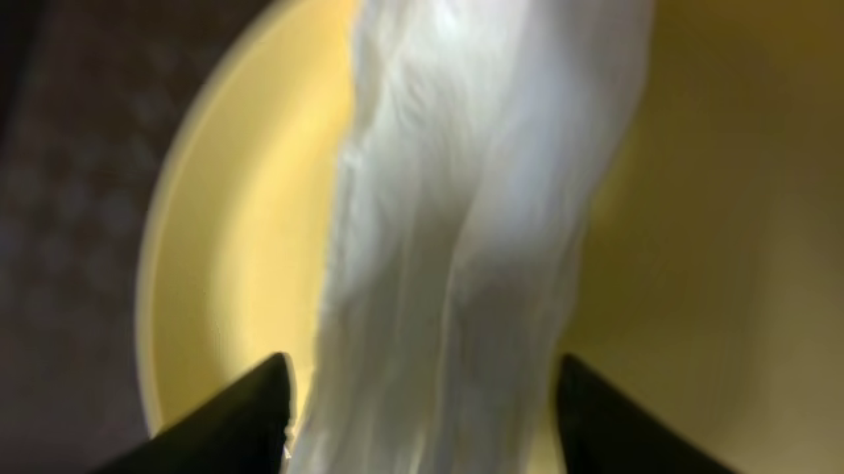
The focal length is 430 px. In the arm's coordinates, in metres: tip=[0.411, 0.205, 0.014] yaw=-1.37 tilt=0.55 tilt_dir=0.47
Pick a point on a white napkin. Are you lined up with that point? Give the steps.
White napkin: pixel (460, 223)
Spot straight below the gripper: (424, 380)
Offset right in the picture ≈ 0.009 m
Offset up in the picture ≈ 0.039 m
Picture right, in the arm's axes = (cos(yaw), sin(yaw)) = (cos(-1.37), sin(-1.37)) = (0.199, -0.980)
Picture up, in the arm's axes = (-sin(yaw), cos(yaw)) = (0.980, 0.199)
Move = offset right × picture right + offset up × picture up = 0.009 × (0.199, -0.980) + 0.039 × (0.980, 0.199) = (0.040, -0.001) m
Target = tip + move = (0.411, 0.205) + (0.040, -0.001) = (0.451, 0.204) m
Distance to move = √(0.040² + (-0.001)²) = 0.040 m
Lined up (within 0.02 m)? 0.040 ≥ 0.02, so no
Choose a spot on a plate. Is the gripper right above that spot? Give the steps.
Plate: pixel (699, 223)
Spot straight below the gripper: (424, 380)
Offset right in the picture ≈ 0.069 m
Offset up in the picture ≈ 0.040 m
Picture right, in the arm's axes = (cos(yaw), sin(yaw)) = (cos(-1.37), sin(-1.37)) = (0.199, -0.980)
Picture up, in the arm's axes = (-sin(yaw), cos(yaw)) = (0.980, 0.199)
Move = offset right × picture right + offset up × picture up = 0.069 × (0.199, -0.980) + 0.040 × (0.980, 0.199) = (0.053, -0.060) m
Target = tip + move = (0.411, 0.205) + (0.053, -0.060) = (0.464, 0.145) m
Distance to move = √(0.053² + (-0.060)²) = 0.080 m
Lined up (within 0.02 m)? 0.080 ≥ 0.02, so no
